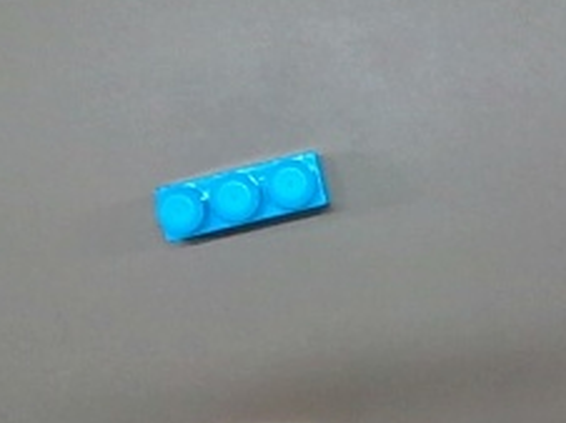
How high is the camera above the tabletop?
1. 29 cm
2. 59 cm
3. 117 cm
2
